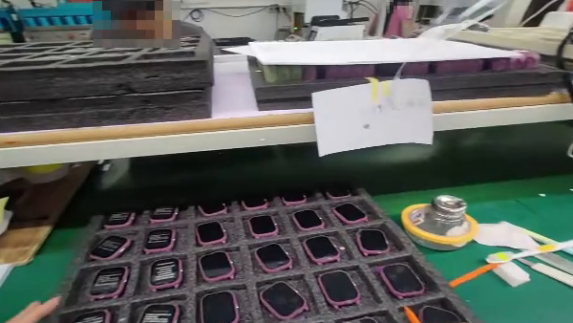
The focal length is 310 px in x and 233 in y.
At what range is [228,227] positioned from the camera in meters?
0.442

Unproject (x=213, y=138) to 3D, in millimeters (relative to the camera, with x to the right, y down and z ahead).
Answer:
(-78, -33, 322)

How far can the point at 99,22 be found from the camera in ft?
2.738

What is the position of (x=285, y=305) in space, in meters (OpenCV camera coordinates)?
(-0.002, 0.206, 0.328)

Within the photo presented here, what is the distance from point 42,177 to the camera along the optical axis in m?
0.566

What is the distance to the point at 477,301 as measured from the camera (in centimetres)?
37.1

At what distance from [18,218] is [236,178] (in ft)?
1.315

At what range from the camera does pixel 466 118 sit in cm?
42.5

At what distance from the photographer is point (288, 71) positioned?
350 millimetres

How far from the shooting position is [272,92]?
1.124 ft

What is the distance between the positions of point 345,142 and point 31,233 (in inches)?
19.50

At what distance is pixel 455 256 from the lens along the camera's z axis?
0.438 m

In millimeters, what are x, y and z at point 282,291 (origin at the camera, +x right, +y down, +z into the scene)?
(-5, 196, 346)

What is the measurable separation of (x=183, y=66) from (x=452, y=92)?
31.7cm

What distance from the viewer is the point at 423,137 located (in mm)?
360

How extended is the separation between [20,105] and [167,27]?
2.419ft
